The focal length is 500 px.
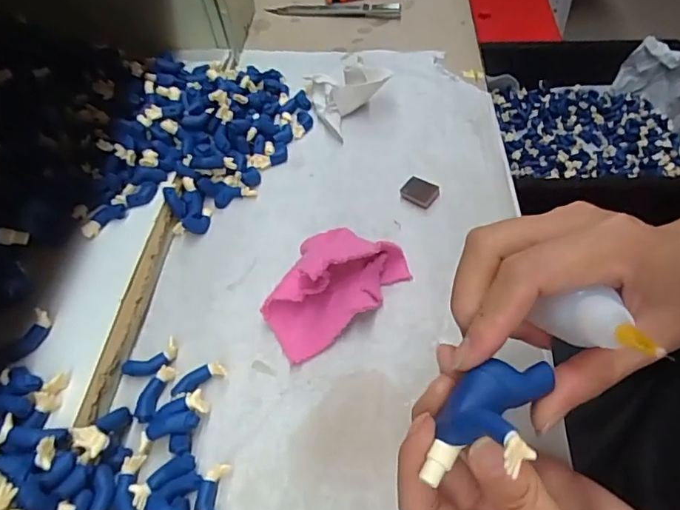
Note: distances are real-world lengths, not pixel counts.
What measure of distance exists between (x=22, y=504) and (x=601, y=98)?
0.818m

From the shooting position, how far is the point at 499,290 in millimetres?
169

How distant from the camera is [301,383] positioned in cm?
26.8

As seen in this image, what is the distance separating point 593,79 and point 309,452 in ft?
2.424

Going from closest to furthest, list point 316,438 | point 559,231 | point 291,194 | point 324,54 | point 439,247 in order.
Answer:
point 559,231 → point 316,438 → point 439,247 → point 291,194 → point 324,54

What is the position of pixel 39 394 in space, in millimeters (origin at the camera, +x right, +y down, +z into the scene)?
(-139, 65, 248)

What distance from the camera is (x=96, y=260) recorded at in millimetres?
317

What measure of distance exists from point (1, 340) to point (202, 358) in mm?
98

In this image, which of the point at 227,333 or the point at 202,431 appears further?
the point at 227,333

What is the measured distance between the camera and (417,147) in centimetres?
37.8

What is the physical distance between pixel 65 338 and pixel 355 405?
6.31 inches

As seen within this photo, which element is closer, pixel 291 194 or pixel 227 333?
pixel 227 333

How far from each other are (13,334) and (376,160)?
0.243 meters

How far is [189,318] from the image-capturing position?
301 millimetres

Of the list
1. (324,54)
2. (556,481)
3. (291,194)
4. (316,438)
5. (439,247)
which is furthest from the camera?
(324,54)

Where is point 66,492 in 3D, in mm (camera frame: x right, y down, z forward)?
(-116, 101, 226)

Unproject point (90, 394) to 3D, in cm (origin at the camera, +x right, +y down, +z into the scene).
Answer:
(-12.1, 6.8, 25.8)

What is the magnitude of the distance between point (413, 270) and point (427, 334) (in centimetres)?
4.4

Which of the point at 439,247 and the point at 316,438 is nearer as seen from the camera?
the point at 316,438

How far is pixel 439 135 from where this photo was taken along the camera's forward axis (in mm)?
385

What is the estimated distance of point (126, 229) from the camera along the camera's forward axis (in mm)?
329

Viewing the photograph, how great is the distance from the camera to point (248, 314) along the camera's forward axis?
0.981ft

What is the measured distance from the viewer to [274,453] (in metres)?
0.247
